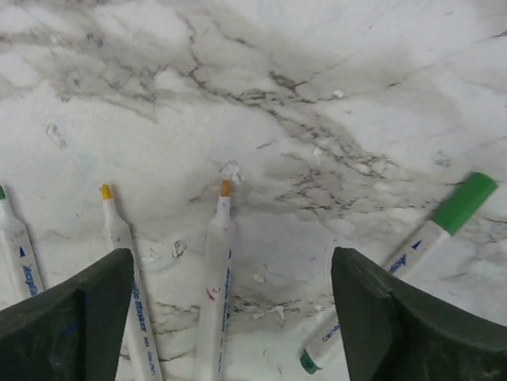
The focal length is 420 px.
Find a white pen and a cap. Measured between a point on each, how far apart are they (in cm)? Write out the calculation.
White pen: at (24, 276), depth ≈ 20.0 cm
Cap: at (464, 203), depth ≈ 18.6 cm
Gap in the image plane ≈ 20.8 cm
Depth gap = 20.0 − 18.6 = 1.4 cm
Total distance = √(gap in the image plane² + depth gap²) = √(20.8² + 1.4²) = 20.8 cm
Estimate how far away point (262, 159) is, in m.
0.195
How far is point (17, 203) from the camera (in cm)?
20.3
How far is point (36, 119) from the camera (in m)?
0.197
